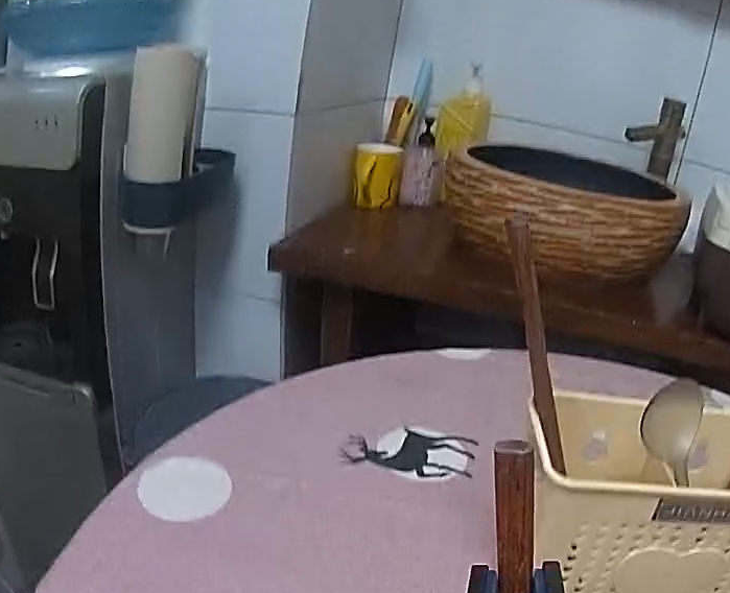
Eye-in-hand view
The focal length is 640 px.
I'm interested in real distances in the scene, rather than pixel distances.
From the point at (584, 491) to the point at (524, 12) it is 44 in.
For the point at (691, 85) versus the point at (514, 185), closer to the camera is the point at (514, 185).
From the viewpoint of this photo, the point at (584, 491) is 9 in away.
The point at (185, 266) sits 41 in from the camera.
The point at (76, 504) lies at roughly 37 in from the camera.
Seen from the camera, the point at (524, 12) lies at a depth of 45 in.
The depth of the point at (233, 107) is 37 in.
